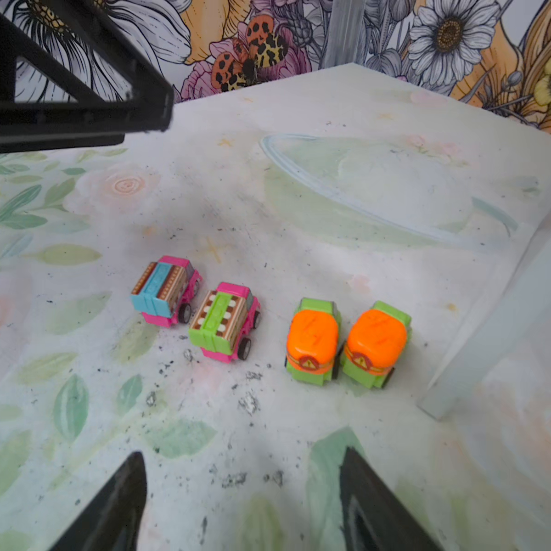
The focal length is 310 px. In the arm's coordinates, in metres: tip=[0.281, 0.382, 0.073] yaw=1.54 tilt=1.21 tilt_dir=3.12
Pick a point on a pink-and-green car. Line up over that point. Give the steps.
Pink-and-green car: pixel (228, 316)
Where the gripper would land: (246, 509)
Offset right in the picture ≈ -0.006 m
Offset up in the picture ≈ 0.079 m
Picture right, in the arm's axes = (cos(yaw), sin(yaw)) = (cos(1.54), sin(1.54)) = (0.031, 1.000)
Picture up, in the arm's axes = (-sin(yaw), cos(yaw)) = (-1.000, 0.031)
Move = offset right × picture right + offset up × picture up = -0.006 × (0.031, 1.000) + 0.079 × (-1.000, 0.031) = (-0.079, -0.004) m
New position = tip + move = (0.281, 0.382) + (-0.079, -0.004) = (0.202, 0.378) m
Length of the move = √((-0.079)² + (-0.004)²) = 0.079 m
Lined up before the move (within 0.02 m)? 0.079 ≥ 0.02, so no
